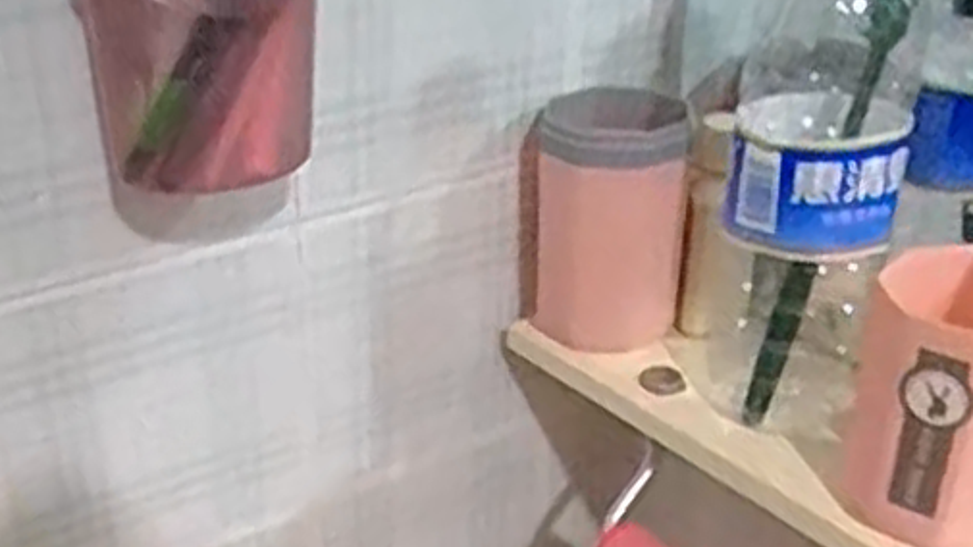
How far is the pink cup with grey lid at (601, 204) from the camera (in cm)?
56.0
